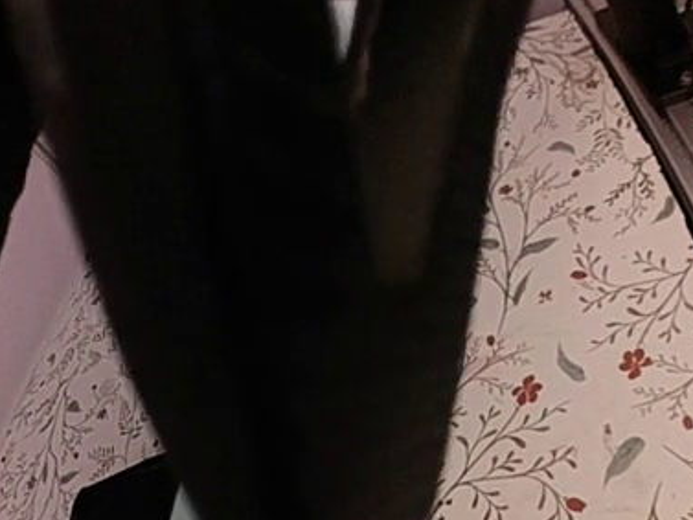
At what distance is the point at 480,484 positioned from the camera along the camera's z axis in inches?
12.28

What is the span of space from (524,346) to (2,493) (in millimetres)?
535

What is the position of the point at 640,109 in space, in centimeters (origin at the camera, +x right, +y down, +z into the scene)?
(23.4, -12.4, 45.7)

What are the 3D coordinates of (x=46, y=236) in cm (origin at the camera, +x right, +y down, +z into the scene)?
(-43.1, -4.0, 83.5)

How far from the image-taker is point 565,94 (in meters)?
0.525

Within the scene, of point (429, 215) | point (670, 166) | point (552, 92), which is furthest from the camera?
point (552, 92)

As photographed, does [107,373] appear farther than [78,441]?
Yes

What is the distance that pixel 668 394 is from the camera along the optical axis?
289 mm

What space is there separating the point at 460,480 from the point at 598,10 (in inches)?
20.53

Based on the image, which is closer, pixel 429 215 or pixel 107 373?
pixel 429 215

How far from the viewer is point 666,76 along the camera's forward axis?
462 mm

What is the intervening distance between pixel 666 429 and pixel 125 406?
0.449 m

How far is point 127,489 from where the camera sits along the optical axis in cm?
44.4

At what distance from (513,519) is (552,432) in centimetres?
5.2

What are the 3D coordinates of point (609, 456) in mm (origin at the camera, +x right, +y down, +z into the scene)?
(132, 96, 283)

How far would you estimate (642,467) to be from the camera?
27.0 cm

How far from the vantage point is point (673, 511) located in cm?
24.5

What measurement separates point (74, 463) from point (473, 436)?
380 millimetres

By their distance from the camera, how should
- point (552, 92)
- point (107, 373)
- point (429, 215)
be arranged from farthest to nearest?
point (107, 373), point (552, 92), point (429, 215)

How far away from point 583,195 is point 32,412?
605mm

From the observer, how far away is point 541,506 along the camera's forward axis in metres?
0.284

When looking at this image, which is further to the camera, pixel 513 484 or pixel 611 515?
pixel 513 484

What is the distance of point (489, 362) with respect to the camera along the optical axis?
366 mm
